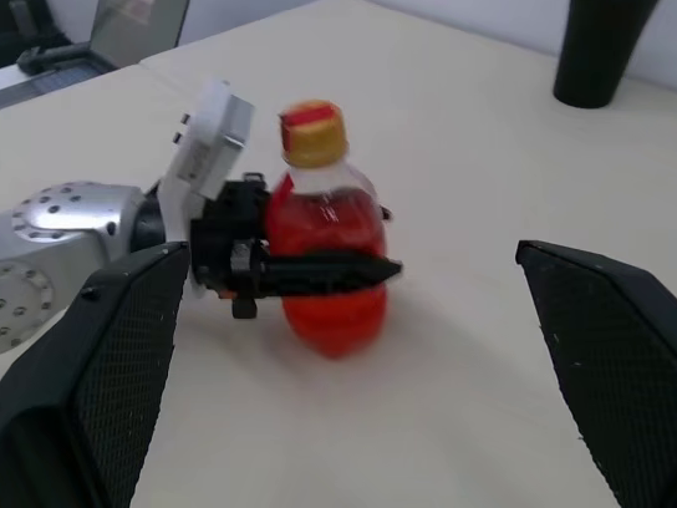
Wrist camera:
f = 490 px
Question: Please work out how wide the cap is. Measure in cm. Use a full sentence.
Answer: In reality, the cap is 2.9 centimeters wide.

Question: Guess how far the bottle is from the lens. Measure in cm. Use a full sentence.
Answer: Measured from the camera, the bottle is 24.0 centimeters away.

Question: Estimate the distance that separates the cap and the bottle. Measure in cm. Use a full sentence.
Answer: In the real scene, the cap and the bottle are separated by 5.6 centimeters, point to point.

